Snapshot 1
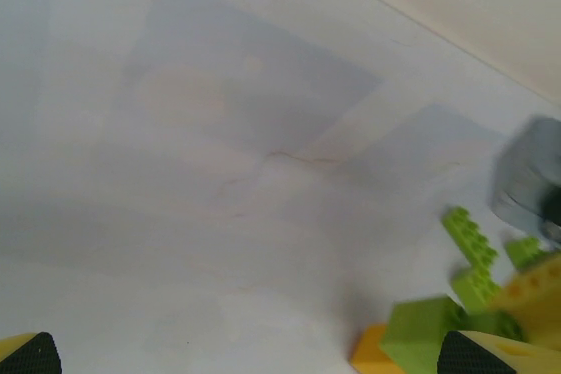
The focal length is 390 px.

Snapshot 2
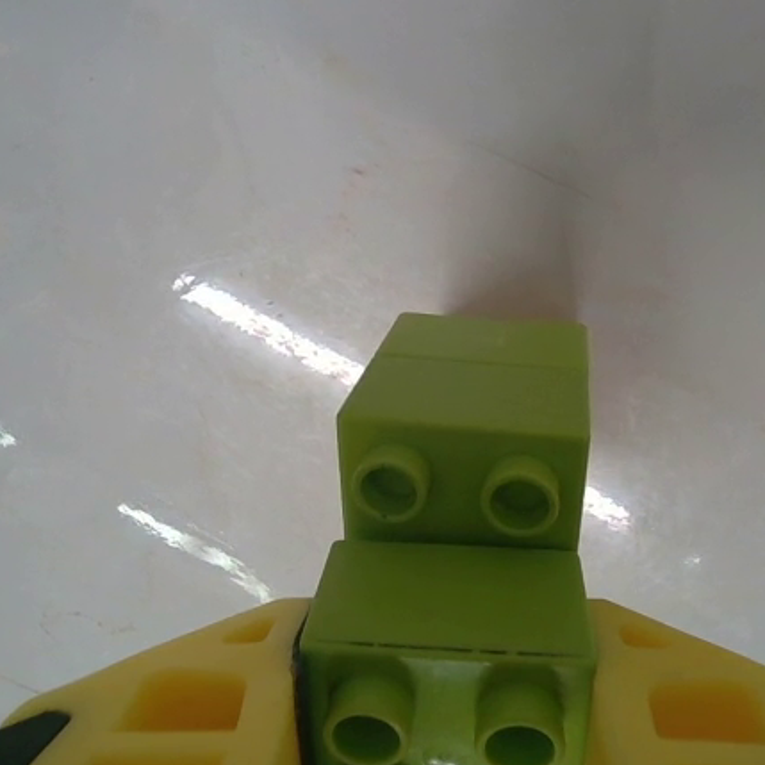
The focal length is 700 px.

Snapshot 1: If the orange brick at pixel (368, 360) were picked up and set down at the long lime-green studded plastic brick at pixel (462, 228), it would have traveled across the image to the right.
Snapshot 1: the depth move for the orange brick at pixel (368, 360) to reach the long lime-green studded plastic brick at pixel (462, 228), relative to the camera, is farther
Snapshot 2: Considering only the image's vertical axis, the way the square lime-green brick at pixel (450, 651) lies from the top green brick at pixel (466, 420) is down.
